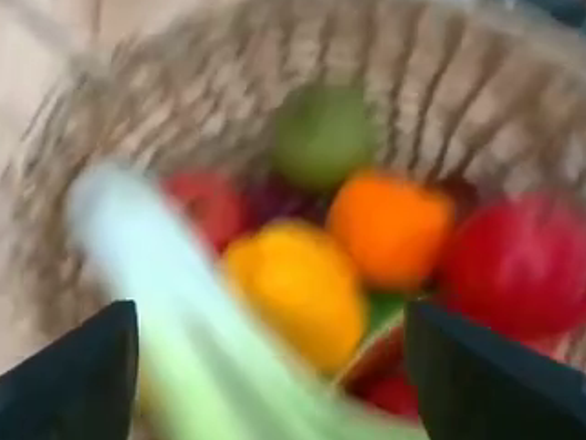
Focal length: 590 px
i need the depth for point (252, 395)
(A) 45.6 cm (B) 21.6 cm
(B)
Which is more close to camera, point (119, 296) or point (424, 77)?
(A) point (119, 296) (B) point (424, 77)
(A)
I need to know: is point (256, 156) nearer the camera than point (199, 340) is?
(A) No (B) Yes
(A)
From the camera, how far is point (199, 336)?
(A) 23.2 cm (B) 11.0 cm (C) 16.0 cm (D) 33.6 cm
(A)
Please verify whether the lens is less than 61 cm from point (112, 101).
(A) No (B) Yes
(B)
